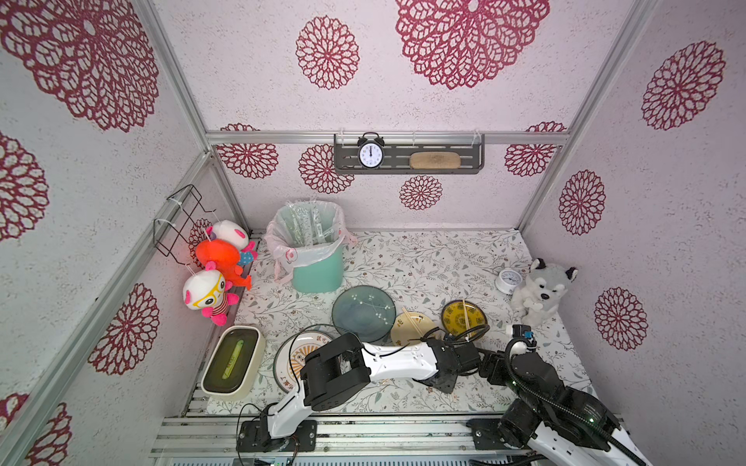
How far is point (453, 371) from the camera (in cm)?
61.7
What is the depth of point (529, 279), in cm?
88.1
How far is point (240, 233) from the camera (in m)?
0.953
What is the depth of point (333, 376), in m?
0.507
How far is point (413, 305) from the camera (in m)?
1.012
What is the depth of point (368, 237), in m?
1.223
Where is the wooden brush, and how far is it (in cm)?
(417, 160), 92.6 cm
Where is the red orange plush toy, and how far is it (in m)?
(216, 252), 0.913 m
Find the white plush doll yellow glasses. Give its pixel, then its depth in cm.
(214, 299), 83.6 cm
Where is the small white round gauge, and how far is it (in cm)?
(508, 279), 103.1 cm
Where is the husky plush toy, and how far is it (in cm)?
(537, 299), 86.1 cm
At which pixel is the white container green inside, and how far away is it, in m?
(234, 345), 0.866 m
